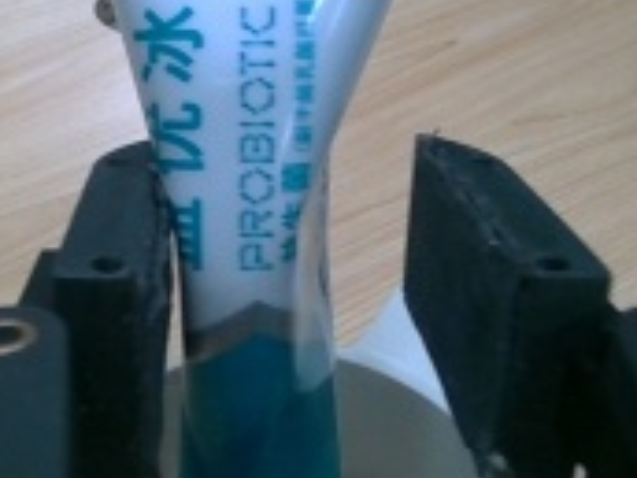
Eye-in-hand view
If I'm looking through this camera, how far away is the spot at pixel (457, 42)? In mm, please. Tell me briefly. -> That's 386 mm.
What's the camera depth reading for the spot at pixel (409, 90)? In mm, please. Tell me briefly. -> Estimated at 355 mm.
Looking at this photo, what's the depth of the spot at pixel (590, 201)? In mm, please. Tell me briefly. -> I'd say 319 mm.
